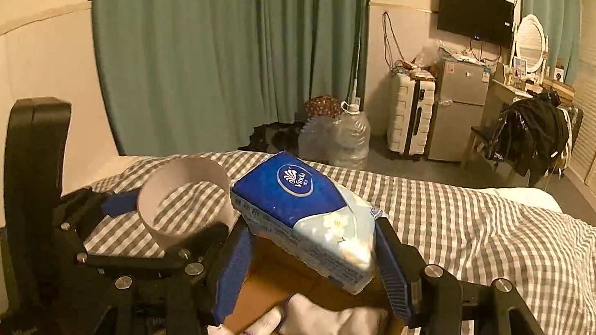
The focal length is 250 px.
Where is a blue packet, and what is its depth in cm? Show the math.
Position in the image: (286, 201)
Opposite edges: (243, 176), (374, 256)
Size in the image = √((374 - 243)² + (256 - 176)²) = 153 px
True size ≈ 6.5 cm
Depth = focal length × true size / size in the image = 250 × 6.5 / 153 = 10.6 cm
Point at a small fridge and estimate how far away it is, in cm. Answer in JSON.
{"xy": [461, 82], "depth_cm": 146.1}
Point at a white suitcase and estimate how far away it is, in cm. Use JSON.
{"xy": [411, 110], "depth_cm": 159.3}
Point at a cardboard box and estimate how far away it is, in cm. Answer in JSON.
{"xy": [277, 274], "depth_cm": 31.8}
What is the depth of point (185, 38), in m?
1.018
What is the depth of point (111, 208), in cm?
13.9
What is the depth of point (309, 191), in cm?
10.9
